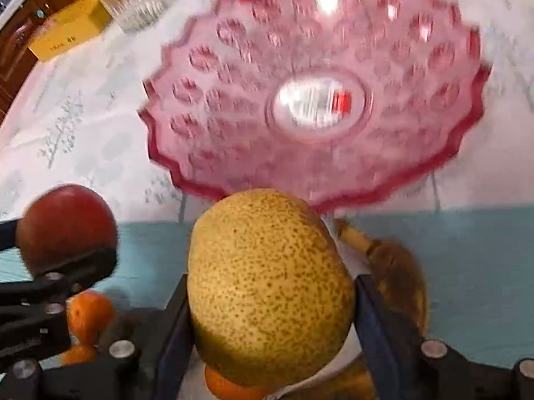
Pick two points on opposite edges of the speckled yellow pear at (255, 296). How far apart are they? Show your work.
Real span ≈ 5.0 cm
Opposite edges: (189, 310), (352, 278)
Span in pixels = √((352 − 189)² + (310 − 278)²) = 166 px
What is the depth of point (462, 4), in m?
0.32
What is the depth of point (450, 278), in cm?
21.2
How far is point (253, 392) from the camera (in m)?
0.18
